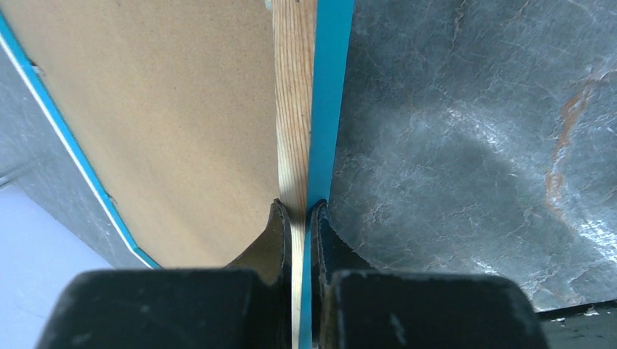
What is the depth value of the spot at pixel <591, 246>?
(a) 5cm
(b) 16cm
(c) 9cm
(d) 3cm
b
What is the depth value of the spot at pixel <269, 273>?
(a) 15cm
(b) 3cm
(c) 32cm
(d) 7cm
d
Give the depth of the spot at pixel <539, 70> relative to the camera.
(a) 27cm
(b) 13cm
b
